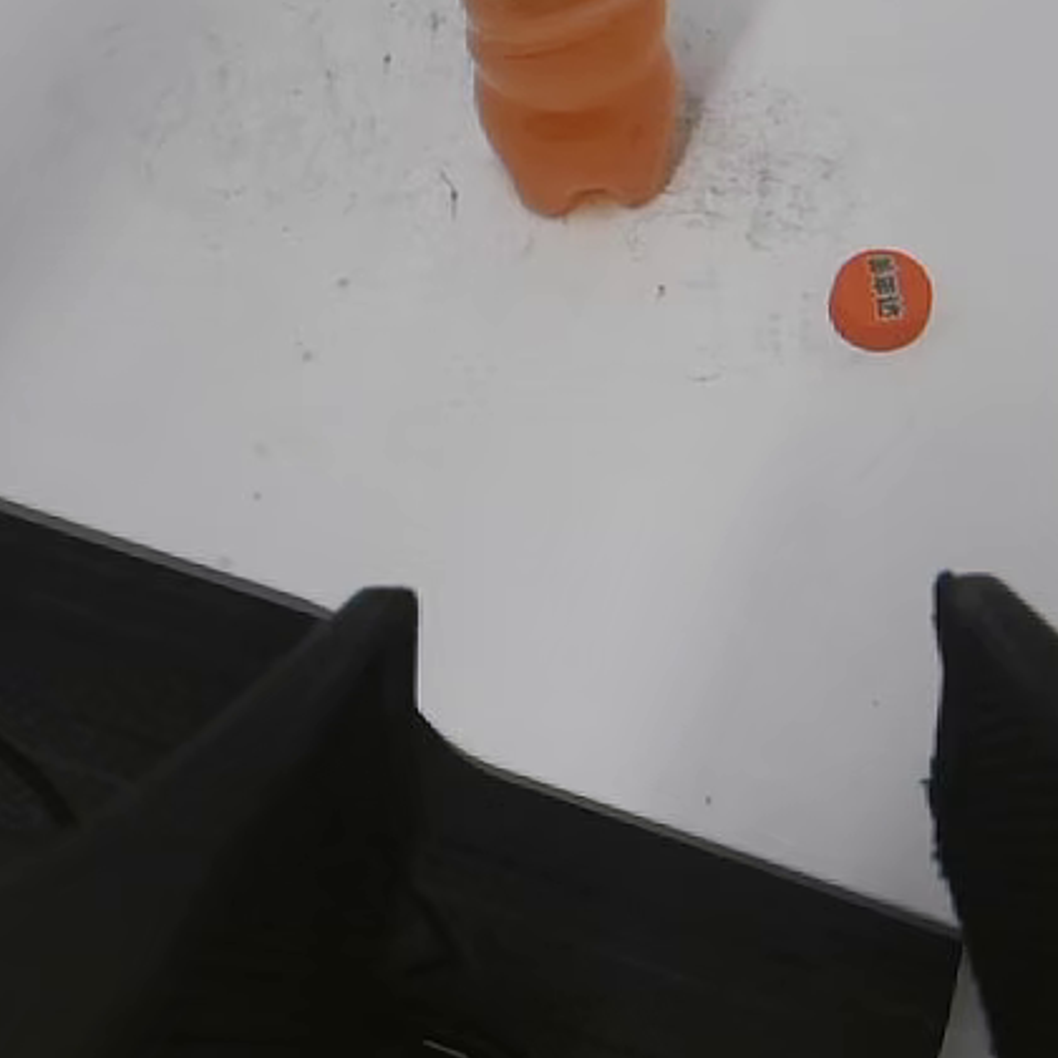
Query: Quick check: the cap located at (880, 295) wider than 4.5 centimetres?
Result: Nope.
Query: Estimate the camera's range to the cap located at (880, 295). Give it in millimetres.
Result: About 350 millimetres.
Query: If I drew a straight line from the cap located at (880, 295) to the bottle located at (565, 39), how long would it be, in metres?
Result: About 0.111 metres.
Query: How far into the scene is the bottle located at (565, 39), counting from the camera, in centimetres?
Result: About 31.1 centimetres.
